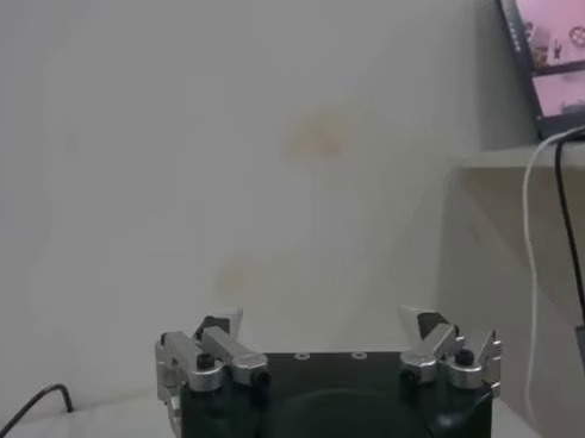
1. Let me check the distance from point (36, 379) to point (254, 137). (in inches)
17.7 inches or so.
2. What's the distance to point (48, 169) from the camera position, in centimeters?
52.6 centimeters from the camera.
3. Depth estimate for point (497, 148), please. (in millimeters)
About 604 millimeters.
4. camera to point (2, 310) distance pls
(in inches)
Approximately 21.0 inches.
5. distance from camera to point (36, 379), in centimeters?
Point (36, 379) sits about 54.2 centimeters away.
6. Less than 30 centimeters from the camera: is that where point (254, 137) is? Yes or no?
No
